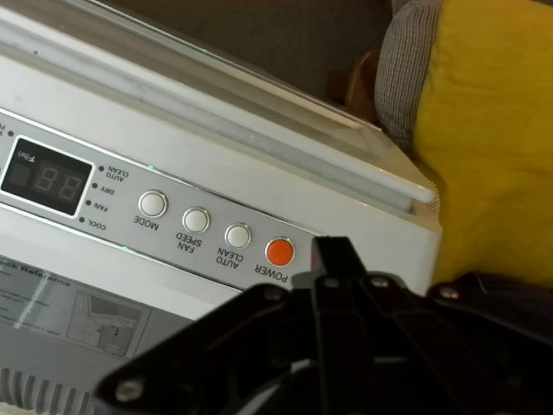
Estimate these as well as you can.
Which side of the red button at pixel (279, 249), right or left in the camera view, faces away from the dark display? right
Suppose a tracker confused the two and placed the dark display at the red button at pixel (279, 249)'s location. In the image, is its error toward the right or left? right
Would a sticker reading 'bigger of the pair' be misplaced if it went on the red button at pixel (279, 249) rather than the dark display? yes
